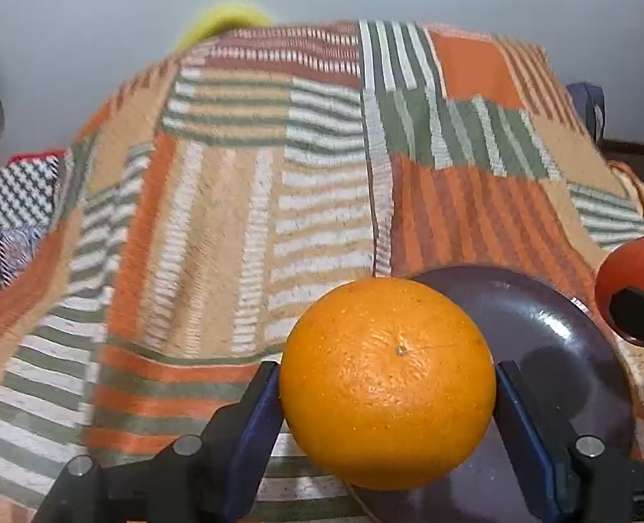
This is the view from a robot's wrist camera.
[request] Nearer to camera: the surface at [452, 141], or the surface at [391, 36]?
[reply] The surface at [452, 141] sits closer.
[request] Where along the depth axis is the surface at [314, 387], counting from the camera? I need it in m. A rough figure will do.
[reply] 0.10 m from the camera.
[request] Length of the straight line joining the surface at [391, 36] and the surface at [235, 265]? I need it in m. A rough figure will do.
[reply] Approximately 0.39 m.
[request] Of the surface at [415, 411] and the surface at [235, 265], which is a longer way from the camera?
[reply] My answer is the surface at [235, 265].
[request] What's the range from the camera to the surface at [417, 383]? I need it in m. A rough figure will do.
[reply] I'd estimate 0.09 m.
